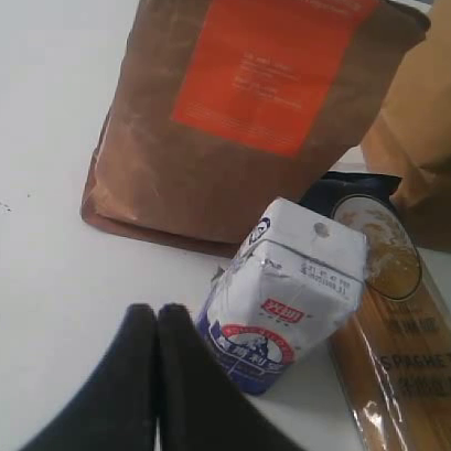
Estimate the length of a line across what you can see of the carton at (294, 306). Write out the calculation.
True size ≈ 5.2 cm
Opposite edges: (231, 259), (331, 334)
Size in pixels = √((331 - 231)² + (334 - 259)²) = 125 px
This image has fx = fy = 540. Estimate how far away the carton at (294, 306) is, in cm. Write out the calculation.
Depth = focal length × true size / size in pixels = 540 × 5.2 / 125 = 22.5 cm
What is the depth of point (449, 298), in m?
0.365
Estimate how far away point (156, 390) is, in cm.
8.9
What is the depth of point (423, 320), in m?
0.312
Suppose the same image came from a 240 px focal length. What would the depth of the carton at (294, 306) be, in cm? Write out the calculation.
Depth = focal length × true size / size in pixels = 240 × 5.2 / 125 = 10.0 cm
